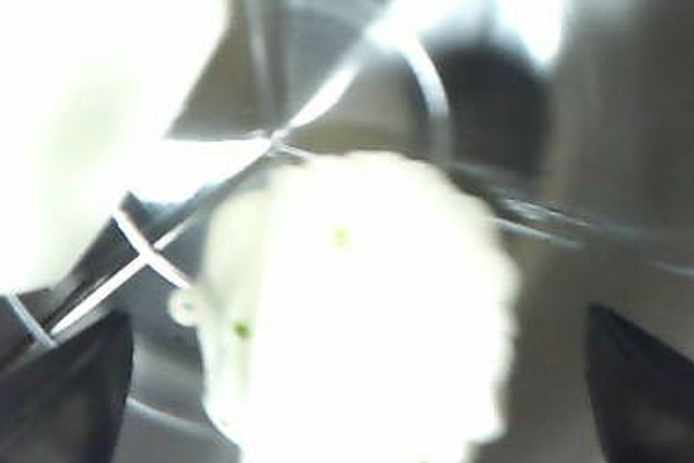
[request] Where's the smooth bun relative to you, gripper frame, all three ways? [metres] No need to be exact.
[reply] left 0.05, up 0.04, forward 0.01
